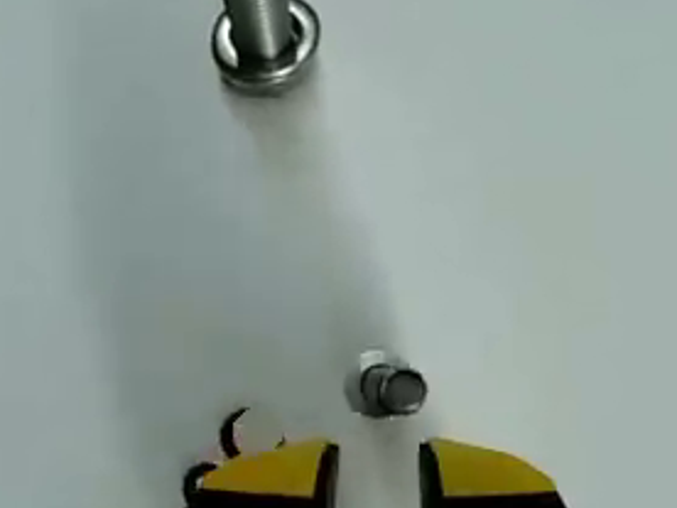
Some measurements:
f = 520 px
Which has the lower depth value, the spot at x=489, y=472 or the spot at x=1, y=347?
spot at x=489, y=472
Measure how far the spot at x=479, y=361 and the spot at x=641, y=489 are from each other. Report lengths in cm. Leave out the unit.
7.5
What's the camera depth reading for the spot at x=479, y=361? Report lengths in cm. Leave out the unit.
14.8
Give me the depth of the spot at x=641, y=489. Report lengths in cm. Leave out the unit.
13.7
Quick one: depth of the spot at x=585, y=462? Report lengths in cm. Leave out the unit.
14.0
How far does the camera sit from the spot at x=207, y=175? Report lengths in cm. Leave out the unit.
16.1
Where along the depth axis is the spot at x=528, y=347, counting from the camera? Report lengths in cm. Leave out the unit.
14.9
